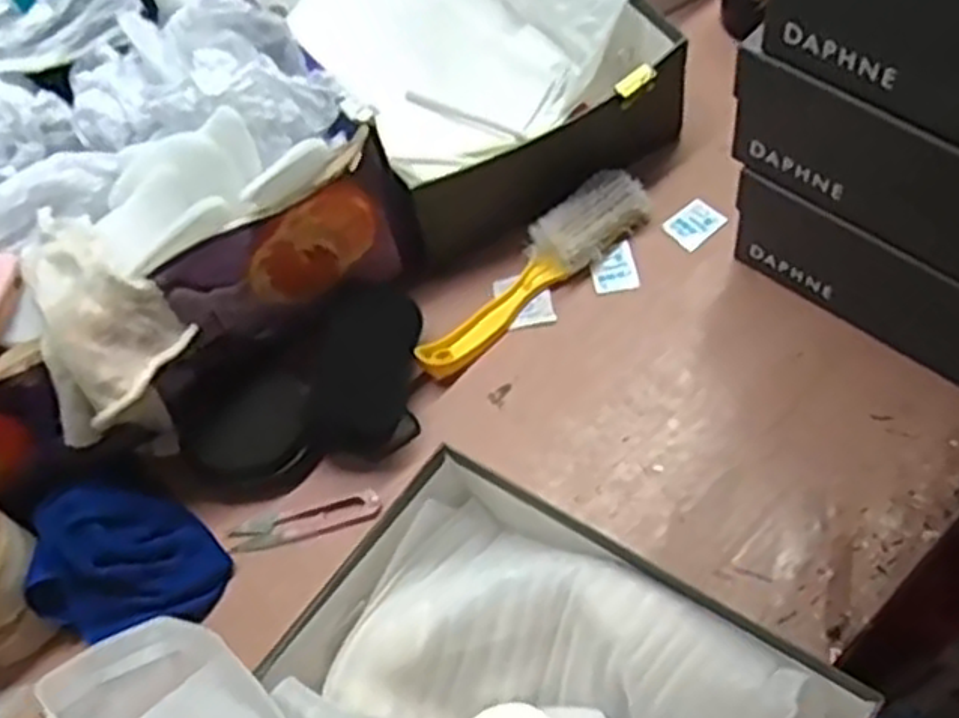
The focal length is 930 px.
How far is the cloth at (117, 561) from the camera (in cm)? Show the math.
Edge pixels: (30, 567), (234, 568)
True span parallel to the image plane ≈ 13.0 cm
Span in pixels = √((234 − 30)² + (568 − 567)²) = 204 px
Distance from the camera = focal length × true span ÷ span in pixels = 930 × 13.0 ÷ 204 = 59.3 cm
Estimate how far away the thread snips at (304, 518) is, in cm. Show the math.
Edge pixels: (229, 541), (382, 504)
True span parallel to the image plane ≈ 10.9 cm
Span in pixels = √((382 − 229)² + (541 − 504)²) = 157 px
Distance from the camera = focal length × true span ÷ span in pixels = 930 × 10.9 ÷ 157 = 64.6 cm
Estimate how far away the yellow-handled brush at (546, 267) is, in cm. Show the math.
Edge pixels: (418, 363), (640, 183)
True span parallel to the image plane ≈ 22.0 cm
Span in pixels = √((640 − 418)² + (363 − 183)²) = 286 px
Distance from the camera = focal length × true span ÷ span in pixels = 930 × 22.0 ÷ 286 = 71.5 cm
